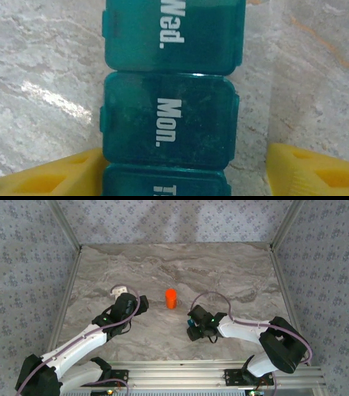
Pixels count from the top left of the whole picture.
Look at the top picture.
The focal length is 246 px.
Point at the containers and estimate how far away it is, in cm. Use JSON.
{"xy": [171, 121], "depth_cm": 7.0}
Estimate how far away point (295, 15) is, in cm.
9.0
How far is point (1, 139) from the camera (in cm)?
10.0
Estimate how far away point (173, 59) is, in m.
0.069
